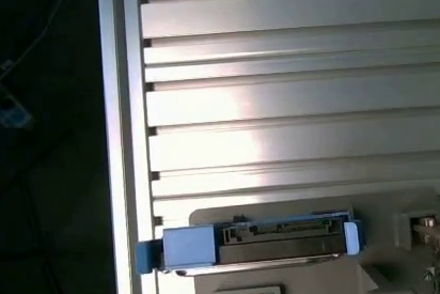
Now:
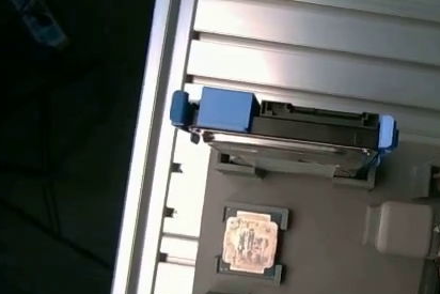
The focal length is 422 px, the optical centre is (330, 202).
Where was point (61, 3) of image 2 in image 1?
[19, 83]
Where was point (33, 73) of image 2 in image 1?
[7, 157]
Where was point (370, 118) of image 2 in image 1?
[333, 223]
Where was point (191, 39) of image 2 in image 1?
[148, 136]
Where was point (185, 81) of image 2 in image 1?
[152, 181]
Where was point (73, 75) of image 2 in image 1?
[46, 151]
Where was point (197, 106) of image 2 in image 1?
[161, 249]
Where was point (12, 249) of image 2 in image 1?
out of view
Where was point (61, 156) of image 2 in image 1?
[52, 233]
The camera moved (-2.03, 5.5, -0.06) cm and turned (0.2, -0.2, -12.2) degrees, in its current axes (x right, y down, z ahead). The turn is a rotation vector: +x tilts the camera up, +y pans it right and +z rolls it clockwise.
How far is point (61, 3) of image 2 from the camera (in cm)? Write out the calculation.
In image 1: (19, 83)
Lens distortion: too large to triangulate
Depth by eye ≈ 120.6 cm
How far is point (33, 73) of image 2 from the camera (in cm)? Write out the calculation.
In image 1: (7, 157)
Lens distortion: too large to triangulate
Depth by eye ≈ 119.8 cm
